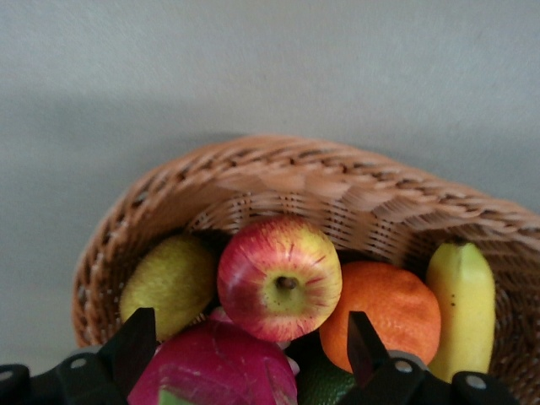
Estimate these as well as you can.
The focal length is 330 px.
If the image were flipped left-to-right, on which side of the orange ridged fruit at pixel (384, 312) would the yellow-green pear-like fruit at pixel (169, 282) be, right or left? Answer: Right
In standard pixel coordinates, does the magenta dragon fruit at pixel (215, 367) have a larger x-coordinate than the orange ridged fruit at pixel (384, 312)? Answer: No
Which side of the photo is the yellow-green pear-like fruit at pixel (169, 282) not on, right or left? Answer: Right
